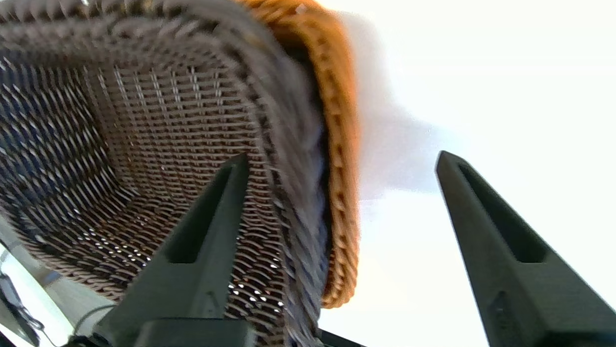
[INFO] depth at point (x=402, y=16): 19.2 centimetres
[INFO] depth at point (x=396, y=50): 20.1 centimetres
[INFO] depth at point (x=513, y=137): 19.3 centimetres
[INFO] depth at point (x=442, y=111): 20.4 centimetres
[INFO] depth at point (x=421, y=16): 18.8 centimetres
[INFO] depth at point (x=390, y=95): 21.4 centimetres
